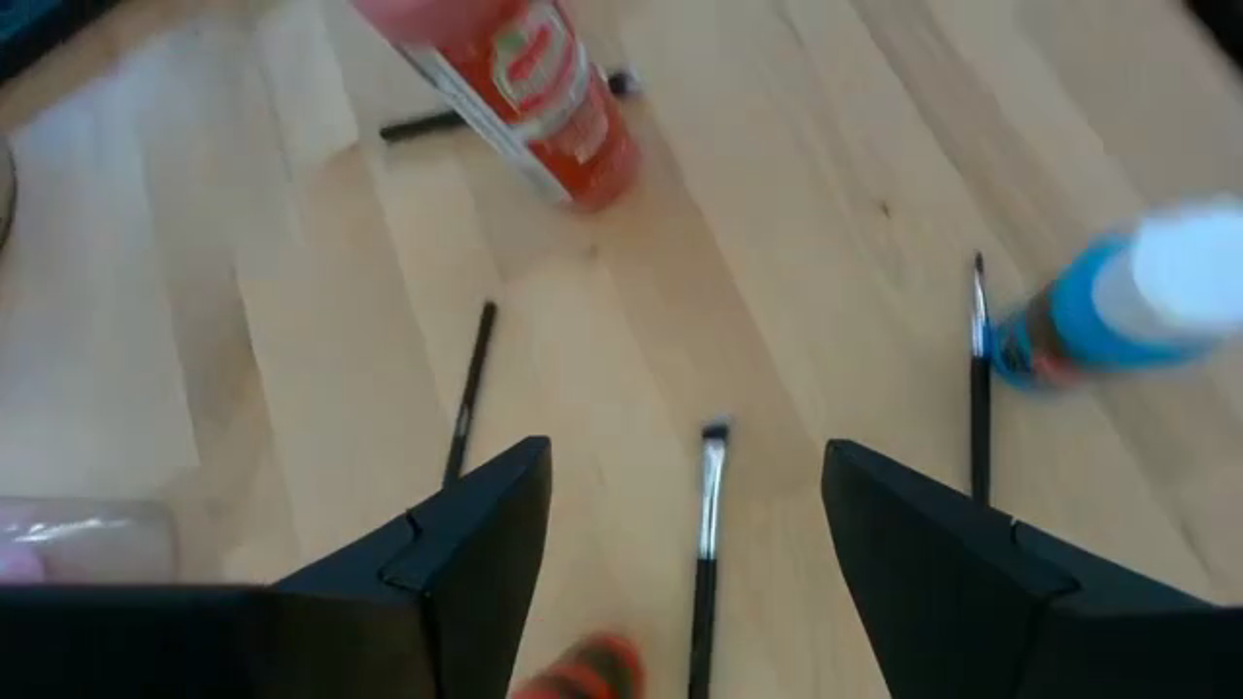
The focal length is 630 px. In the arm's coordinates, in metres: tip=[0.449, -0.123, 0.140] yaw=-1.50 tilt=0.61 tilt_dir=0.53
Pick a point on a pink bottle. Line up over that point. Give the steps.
Pink bottle: at (494, 49)
Going straight down, the gripper lands at: (765, 471)
Error right in the image: about -0.058 m
Error up in the image: about 0.115 m
Image right, in the arm's axes = (cos(yaw), sin(yaw)) = (cos(-1.50), sin(-1.50)) = (0.071, -0.997)
Image up, in the arm's axes = (-sin(yaw), cos(yaw)) = (0.997, 0.071)
Move = error right * image right + error up * image up = -0.058 * (0.071, -0.997) + 0.115 * (0.997, 0.071) = (0.111, 0.066) m
Goal = tip + move = (0.449, -0.123) + (0.111, 0.066) = (0.560, -0.057) m
Distance to move = sqrt(0.111^2 + 0.066^2) = 0.129 m
Lined up before moving (within 0.02 m)? 0.129 >= 0.02, so no
